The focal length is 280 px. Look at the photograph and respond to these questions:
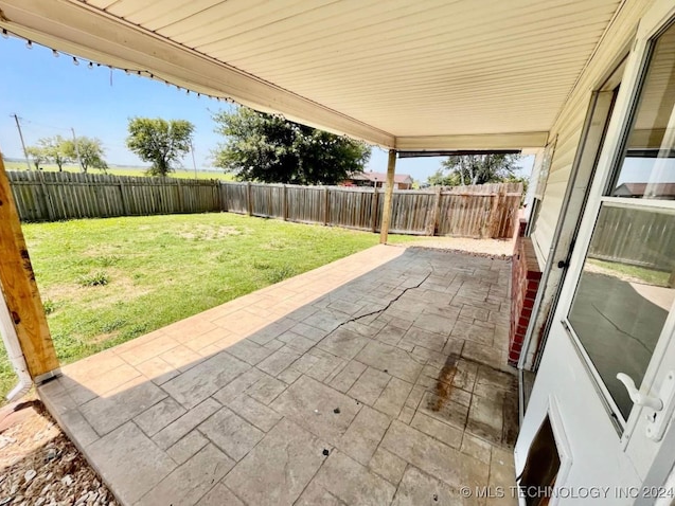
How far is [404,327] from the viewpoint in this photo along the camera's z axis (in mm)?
3013

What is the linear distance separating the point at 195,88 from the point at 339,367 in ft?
8.77

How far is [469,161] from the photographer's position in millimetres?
25126

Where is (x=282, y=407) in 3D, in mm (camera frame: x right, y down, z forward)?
(-378, 1060, 1920)

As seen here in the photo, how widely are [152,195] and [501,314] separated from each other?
11.9 metres

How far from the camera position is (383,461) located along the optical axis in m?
1.57

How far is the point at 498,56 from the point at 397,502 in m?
2.95

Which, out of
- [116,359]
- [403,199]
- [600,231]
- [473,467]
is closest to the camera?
[600,231]

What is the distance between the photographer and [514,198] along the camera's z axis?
7280 mm

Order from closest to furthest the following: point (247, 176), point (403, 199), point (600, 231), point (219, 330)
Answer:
point (600, 231) → point (219, 330) → point (403, 199) → point (247, 176)

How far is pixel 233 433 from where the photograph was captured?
1708 mm

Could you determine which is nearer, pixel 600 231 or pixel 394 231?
pixel 600 231

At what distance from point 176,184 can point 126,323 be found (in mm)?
9817

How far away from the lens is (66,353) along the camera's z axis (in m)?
2.43

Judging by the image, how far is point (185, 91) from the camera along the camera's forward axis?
8.09 feet

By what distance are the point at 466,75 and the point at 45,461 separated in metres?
4.02

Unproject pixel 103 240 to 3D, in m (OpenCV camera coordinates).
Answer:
(-5.19, -0.27, 6.18)

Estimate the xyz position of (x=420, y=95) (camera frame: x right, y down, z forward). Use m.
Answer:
(0.92, -1.75, 3.10)

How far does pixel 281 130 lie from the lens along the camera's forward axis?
1341 centimetres

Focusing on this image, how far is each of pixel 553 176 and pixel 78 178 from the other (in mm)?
11912

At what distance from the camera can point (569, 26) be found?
167 centimetres

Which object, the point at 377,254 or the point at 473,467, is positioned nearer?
the point at 473,467

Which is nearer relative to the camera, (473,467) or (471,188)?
(473,467)
